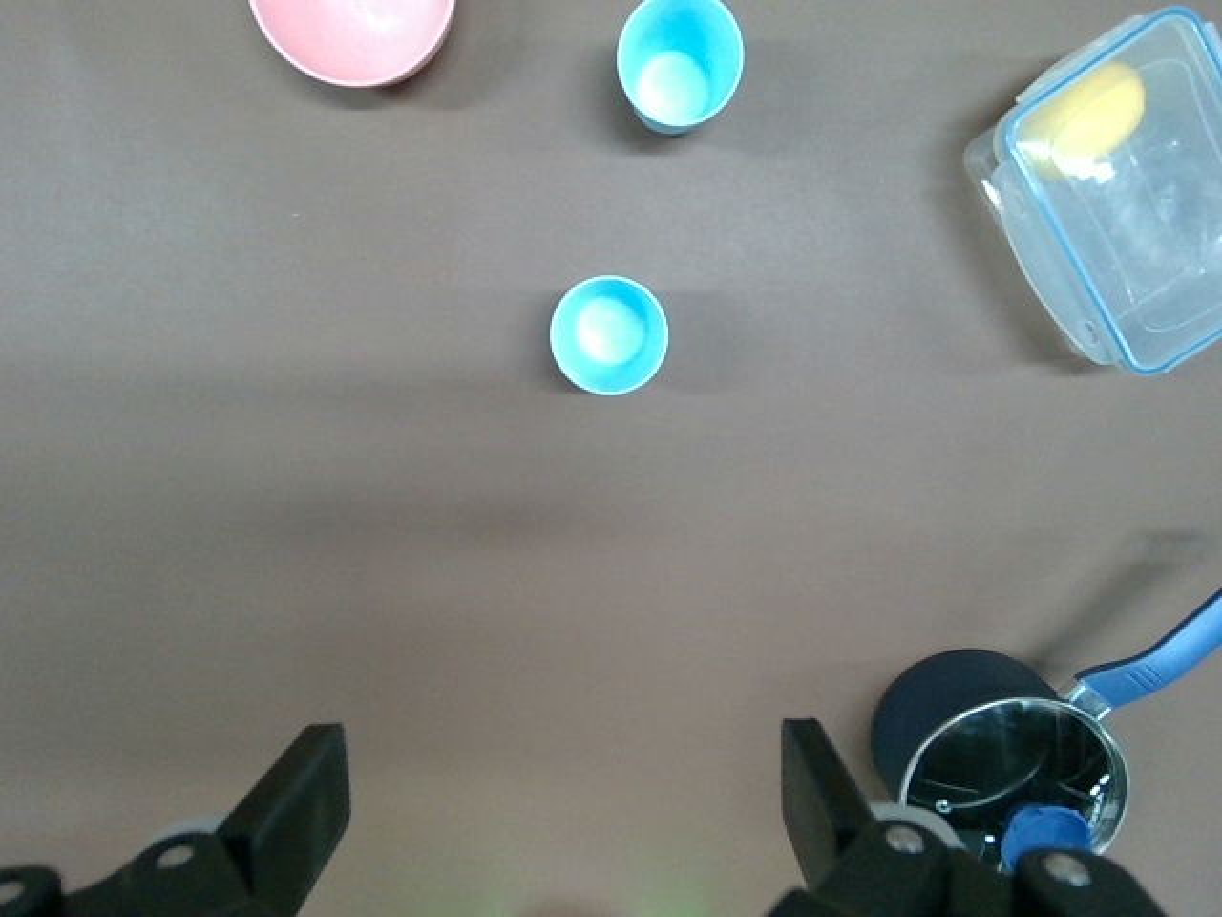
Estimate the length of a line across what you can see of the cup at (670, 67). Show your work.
True size ≈ 7.9 cm
Endpoints: (617, 67), (741, 67)
Apparent size = 741 - 617 = 124 px
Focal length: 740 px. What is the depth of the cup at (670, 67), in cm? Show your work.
Depth = focal length × true size / apparent size = 740 × 7.9 / 124 = 47.1 cm
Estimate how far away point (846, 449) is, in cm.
57.8
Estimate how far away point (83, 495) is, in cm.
59.8
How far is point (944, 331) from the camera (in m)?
0.56
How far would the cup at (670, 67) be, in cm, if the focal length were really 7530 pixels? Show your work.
Depth = focal length × true size / apparent size = 7530 × 7.9 / 124 = 479.7 cm
